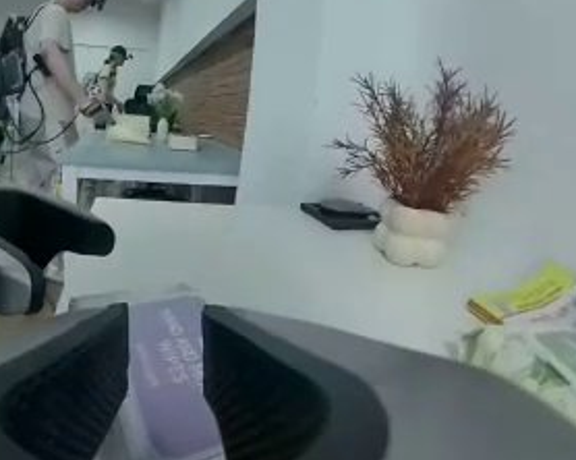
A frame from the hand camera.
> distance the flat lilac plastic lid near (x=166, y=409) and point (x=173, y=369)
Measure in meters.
0.02m.
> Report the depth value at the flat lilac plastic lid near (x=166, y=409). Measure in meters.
0.11m.
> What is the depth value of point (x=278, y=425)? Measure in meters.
0.09m.
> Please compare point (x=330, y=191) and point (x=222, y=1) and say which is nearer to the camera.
Point (x=330, y=191).
